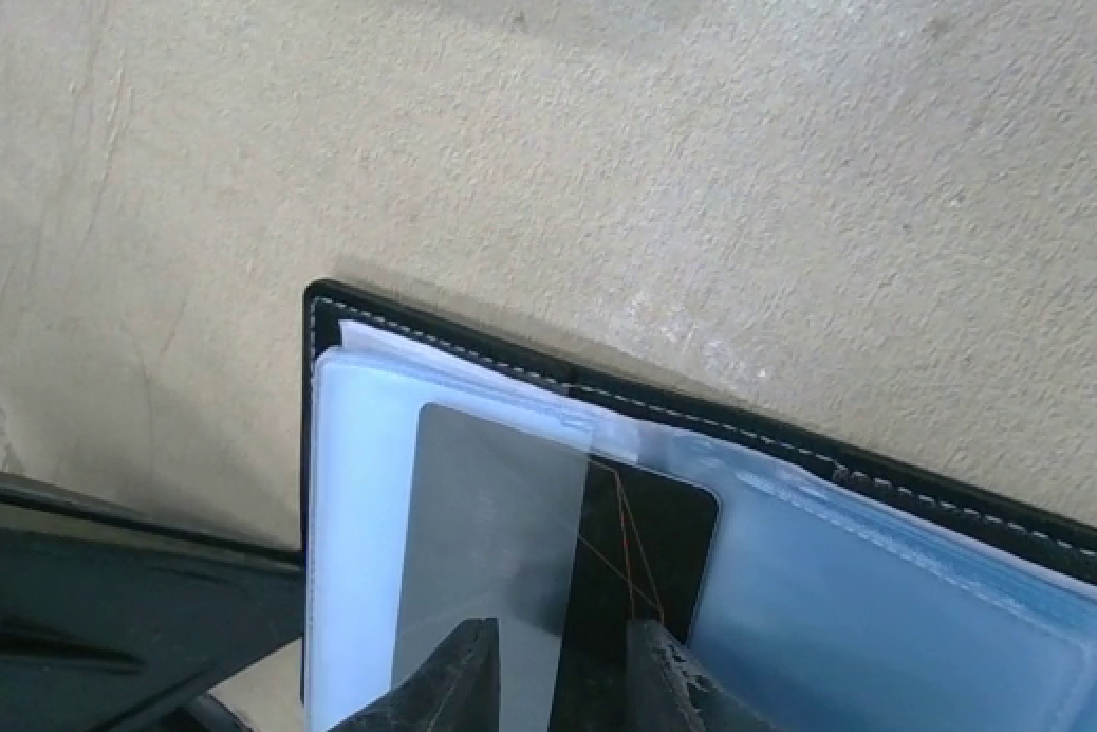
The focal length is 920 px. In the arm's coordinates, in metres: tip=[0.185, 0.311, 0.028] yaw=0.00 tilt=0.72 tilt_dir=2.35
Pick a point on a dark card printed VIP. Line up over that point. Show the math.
Dark card printed VIP: at (649, 536)
Going straight down, the gripper lands at: (598, 617)
Gap right in the picture ≈ 0.009 m
Gap up in the picture ≈ 0.017 m
Picture right, in the arm's axes = (cos(yaw), sin(yaw)) = (cos(0.00), sin(0.00)) = (1.000, 0.000)
Picture up, in the arm's axes = (-sin(yaw), cos(yaw)) = (0.000, 1.000)
Move = gap right × picture right + gap up × picture up = 0.009 × (1.000, 0.000) + 0.017 × (0.000, 1.000) = (0.009, 0.017) m
Goal = tip + move = (0.185, 0.311) + (0.009, 0.017) = (0.194, 0.328) m
Distance to move = √(0.009² + 0.017²) = 0.019 m
Lined up before the move (within 0.02 m)? 0.019 < 0.02, so yes
